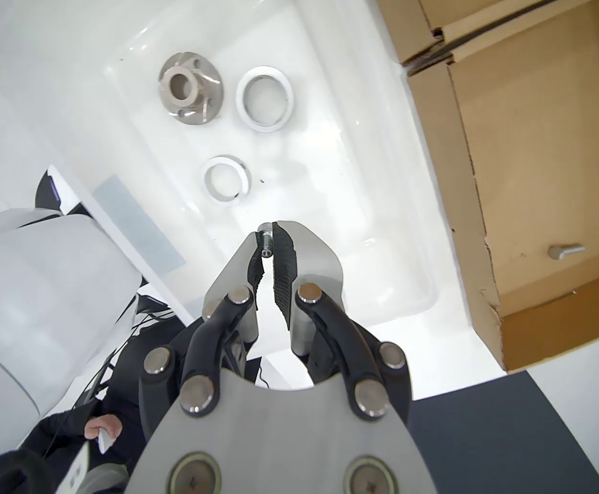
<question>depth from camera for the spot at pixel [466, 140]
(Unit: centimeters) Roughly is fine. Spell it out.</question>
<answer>Fourteen centimetres</answer>
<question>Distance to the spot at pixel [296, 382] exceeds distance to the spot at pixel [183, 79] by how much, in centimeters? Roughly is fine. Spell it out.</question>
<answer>Twenty-one centimetres</answer>
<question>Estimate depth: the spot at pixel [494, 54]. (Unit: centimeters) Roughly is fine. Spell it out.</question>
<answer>Seventeen centimetres</answer>
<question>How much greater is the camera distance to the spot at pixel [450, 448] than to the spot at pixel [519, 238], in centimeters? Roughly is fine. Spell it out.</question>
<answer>Fifty-one centimetres</answer>
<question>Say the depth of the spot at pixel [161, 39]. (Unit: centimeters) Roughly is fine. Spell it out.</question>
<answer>Seventeen centimetres</answer>
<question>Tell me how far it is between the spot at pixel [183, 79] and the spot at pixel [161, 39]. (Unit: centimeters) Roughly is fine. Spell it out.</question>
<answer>Five centimetres</answer>
